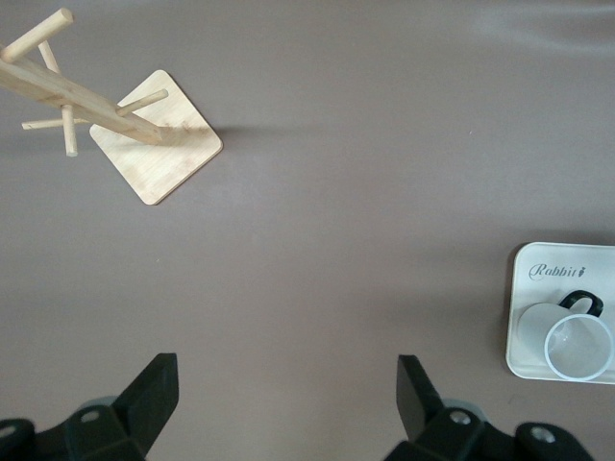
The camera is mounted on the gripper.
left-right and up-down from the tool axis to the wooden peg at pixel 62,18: 17cm left / 21cm up
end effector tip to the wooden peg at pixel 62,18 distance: 29cm
